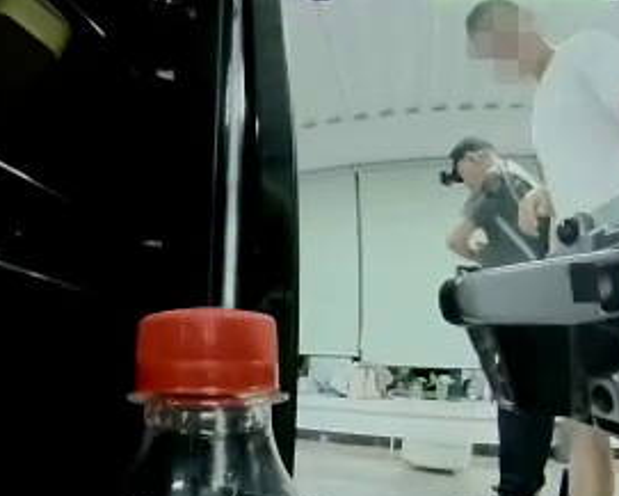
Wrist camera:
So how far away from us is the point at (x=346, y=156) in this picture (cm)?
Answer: 360.0 cm
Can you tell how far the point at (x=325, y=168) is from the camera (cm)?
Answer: 366.0 cm
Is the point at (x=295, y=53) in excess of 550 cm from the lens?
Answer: No
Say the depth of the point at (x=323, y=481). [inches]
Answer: 58.8 in
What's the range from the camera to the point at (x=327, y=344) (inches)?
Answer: 125.7 in
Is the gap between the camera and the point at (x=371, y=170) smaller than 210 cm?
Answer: No
